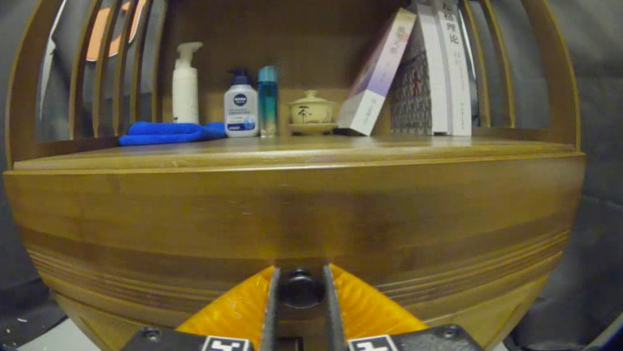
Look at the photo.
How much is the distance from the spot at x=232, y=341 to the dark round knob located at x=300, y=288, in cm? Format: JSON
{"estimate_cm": 6.4}

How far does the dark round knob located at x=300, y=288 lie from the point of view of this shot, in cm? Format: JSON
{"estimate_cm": 12.8}

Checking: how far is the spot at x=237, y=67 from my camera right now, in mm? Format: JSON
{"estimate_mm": 465}

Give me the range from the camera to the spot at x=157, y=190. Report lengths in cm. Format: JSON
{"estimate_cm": 13.2}

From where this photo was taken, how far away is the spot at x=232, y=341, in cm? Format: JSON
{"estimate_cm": 6.7}

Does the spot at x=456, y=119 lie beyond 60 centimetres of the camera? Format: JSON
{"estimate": false}

